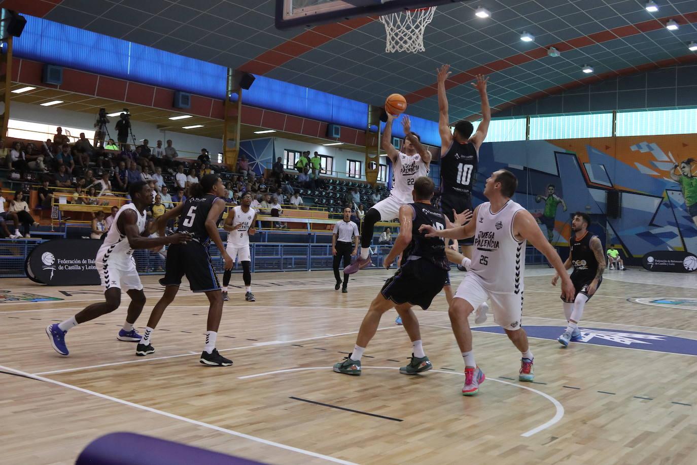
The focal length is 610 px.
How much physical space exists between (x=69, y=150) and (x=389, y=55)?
1397 cm

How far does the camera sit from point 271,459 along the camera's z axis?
3299 mm

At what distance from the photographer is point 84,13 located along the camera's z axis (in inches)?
796

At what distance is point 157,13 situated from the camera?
2080 cm

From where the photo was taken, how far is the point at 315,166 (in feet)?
98.9

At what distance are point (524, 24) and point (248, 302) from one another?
19.1 m

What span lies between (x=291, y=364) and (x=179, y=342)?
1.68m

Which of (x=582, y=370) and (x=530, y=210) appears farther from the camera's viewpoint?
(x=530, y=210)

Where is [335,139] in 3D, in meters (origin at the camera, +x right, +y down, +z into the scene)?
(-0.70, -4.83, 31.92)

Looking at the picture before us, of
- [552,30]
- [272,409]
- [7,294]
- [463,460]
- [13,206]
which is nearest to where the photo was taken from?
[463,460]

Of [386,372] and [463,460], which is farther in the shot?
[386,372]

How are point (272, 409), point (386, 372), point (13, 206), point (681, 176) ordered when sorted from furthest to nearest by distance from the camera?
point (681, 176)
point (13, 206)
point (386, 372)
point (272, 409)

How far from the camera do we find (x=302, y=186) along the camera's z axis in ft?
92.7

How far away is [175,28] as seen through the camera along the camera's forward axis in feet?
72.5

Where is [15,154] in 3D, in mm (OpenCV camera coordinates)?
(-9870, -2311, 18156)

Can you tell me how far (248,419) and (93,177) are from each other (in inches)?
644

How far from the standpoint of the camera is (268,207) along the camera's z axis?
2231 cm

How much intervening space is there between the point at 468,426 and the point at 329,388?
135 cm

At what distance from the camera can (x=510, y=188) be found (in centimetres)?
517

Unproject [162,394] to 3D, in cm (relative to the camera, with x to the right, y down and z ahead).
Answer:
(-140, 122, 461)

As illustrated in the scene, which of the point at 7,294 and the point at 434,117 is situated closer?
the point at 7,294

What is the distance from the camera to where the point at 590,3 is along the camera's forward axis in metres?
23.4

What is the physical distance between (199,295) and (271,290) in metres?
2.09
